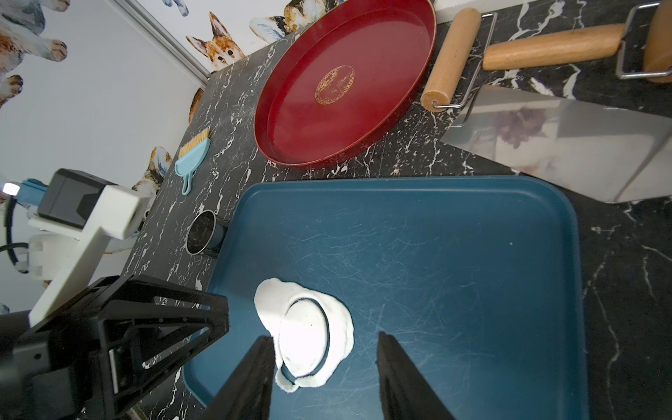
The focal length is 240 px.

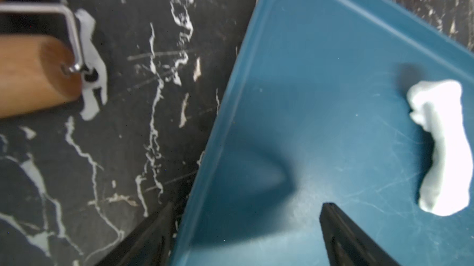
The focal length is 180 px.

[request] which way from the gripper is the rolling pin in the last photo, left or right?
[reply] left
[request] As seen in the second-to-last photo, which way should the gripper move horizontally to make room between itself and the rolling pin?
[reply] left
